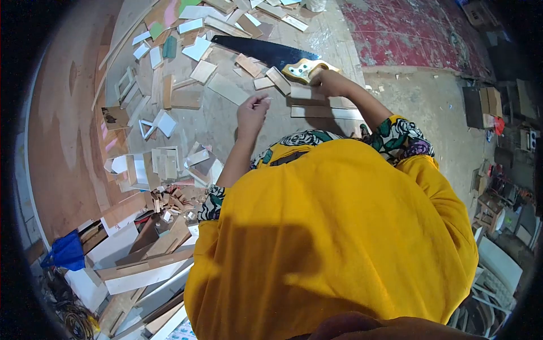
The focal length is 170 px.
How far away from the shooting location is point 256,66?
1.455 ft

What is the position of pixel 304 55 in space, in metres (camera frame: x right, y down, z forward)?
(0.072, -0.364, 0.430)

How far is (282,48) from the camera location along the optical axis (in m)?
0.430

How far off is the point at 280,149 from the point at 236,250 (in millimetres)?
207

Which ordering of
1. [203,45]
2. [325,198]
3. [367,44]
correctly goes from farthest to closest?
1. [367,44]
2. [203,45]
3. [325,198]

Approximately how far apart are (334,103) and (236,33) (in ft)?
1.279

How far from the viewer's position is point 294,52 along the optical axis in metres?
0.431

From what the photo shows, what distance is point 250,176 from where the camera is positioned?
0.268 metres

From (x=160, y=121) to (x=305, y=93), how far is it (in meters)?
0.496

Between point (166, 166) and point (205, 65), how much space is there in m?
0.364

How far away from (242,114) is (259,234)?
291 mm

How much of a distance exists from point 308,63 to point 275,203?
0.433 metres

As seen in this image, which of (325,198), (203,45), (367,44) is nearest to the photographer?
(325,198)

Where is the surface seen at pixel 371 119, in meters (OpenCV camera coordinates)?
(0.189, -0.117, 0.314)

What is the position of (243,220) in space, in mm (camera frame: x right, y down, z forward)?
(-48, 57, 214)

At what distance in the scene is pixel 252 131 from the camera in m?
0.385

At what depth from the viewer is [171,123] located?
492 millimetres

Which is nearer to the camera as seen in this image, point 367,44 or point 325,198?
point 325,198

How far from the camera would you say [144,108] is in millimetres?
486

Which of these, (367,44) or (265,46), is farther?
(367,44)

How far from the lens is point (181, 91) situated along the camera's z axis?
473 millimetres

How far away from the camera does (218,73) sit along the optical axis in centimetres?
46.1
